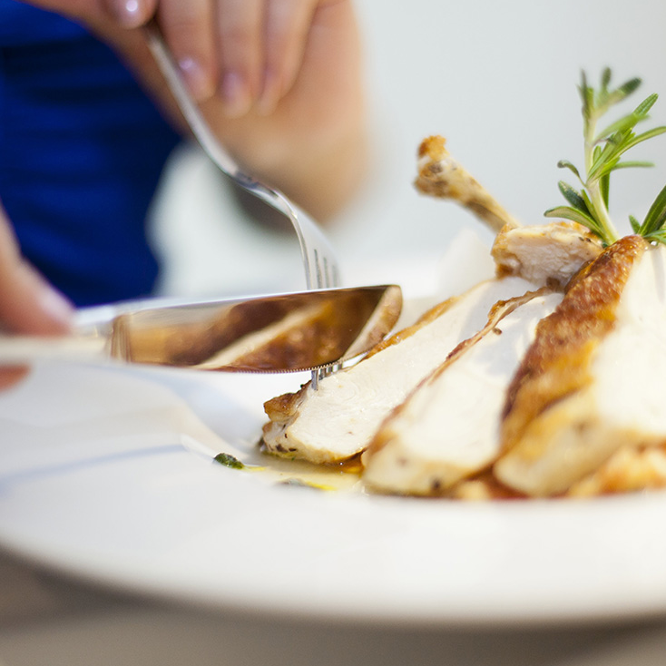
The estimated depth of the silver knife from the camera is 11.7in.
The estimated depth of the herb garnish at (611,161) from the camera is 13.0in.
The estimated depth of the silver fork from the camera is 14.5in.
